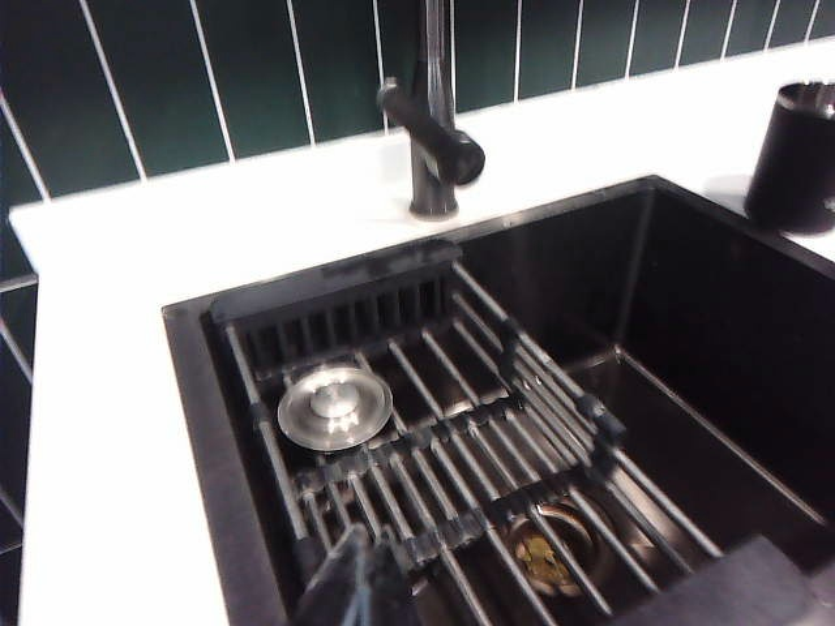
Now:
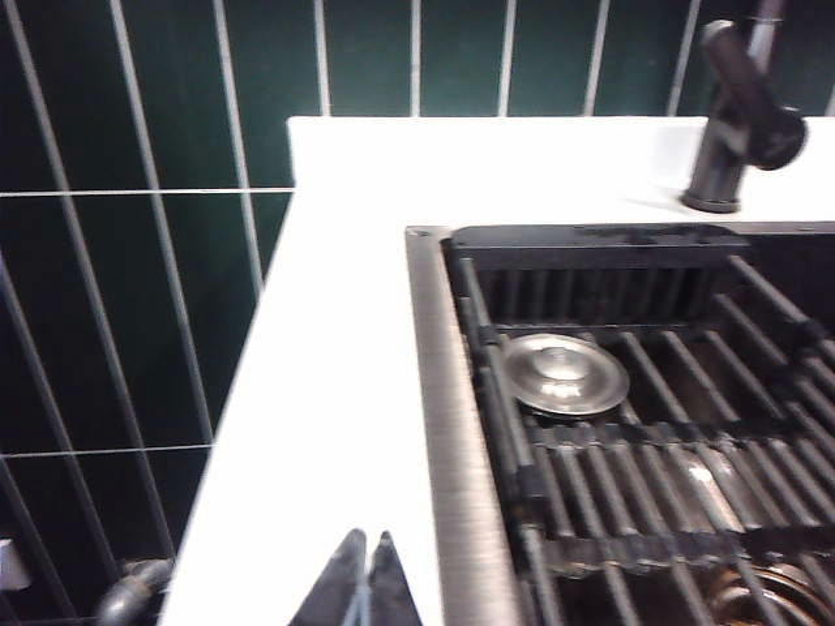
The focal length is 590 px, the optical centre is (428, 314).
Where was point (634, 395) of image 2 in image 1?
[401, 407]
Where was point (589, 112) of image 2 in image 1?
[313, 142]
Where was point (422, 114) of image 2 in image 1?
[148, 176]
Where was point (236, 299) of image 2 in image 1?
[8, 398]
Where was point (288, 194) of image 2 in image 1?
[33, 286]
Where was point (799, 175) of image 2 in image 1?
[504, 158]
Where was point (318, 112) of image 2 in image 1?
[39, 196]
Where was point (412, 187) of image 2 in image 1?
[163, 249]
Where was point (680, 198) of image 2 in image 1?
[409, 210]
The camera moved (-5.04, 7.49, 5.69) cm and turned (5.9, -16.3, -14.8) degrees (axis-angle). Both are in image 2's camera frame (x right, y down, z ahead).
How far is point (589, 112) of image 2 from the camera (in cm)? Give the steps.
Same point in image 1: (313, 142)
Lens distortion: small
Without the rotation = (313, 142) rotated by (-5.9, 16.3, 14.8) degrees = (520, 205)
Parallax in y = 205 - 112 = 93 px
Pixels from centre = 205 - 314 = -109 px
Depth = (focal length × move down - pixels from centre × move ahead) / parallax = (590 × 7.49 - (-109) × 5.69) / 93 = (4419.1 - (-620.21)) / 93 = 5039.31 / 93 = 54.2 cm
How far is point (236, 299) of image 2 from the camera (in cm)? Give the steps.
Same point in image 1: (8, 398)
Lens distortion: small
Without the rotation = (8, 398) rotated by (-5.9, 16.3, 14.8) degrees = (206, 368)
Parallax in y = 368 - 299 = 69 px
Pixels from centre = 368 - 314 = 54 px
Depth = (focal length × move down - pixels from centre × move ahead) / parallax = (590 × 7.49 - 54 × 5.69) / 69 = (4419.1 - 307.26) / 69 = 4111.84 / 69 = 59.6 cm
